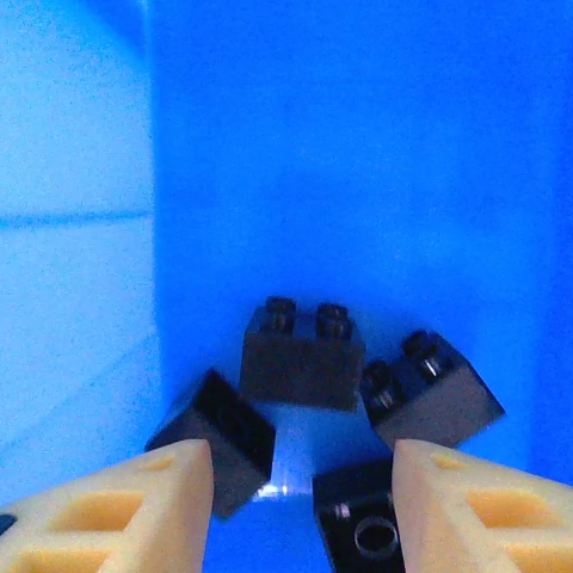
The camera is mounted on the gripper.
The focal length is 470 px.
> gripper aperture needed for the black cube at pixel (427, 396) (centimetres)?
3.1
